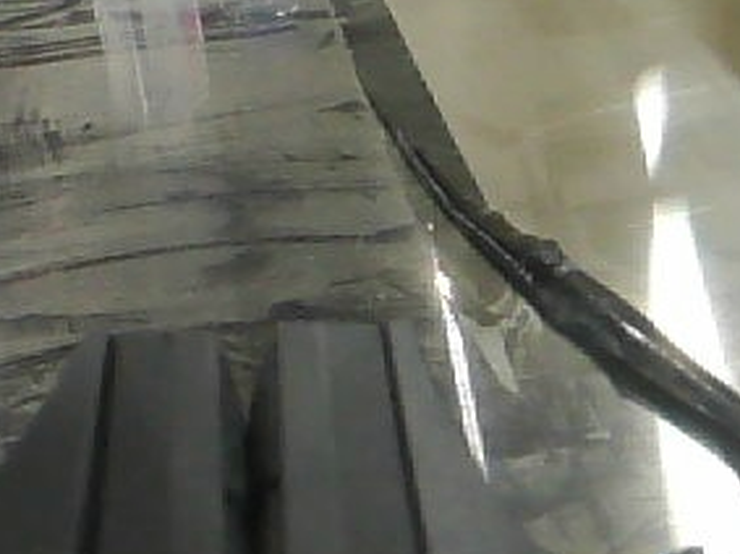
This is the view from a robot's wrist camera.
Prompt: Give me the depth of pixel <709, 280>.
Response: 0.252 m

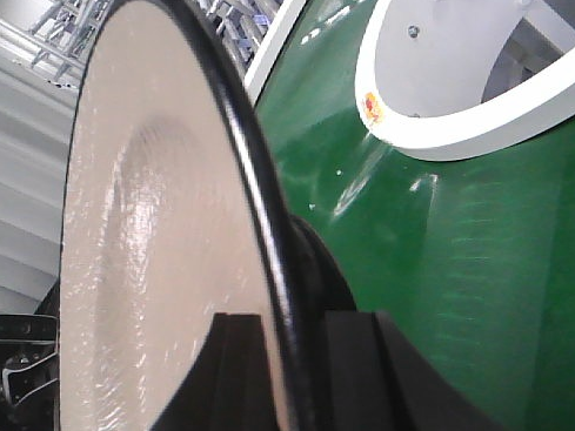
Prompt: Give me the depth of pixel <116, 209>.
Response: 0.229 m

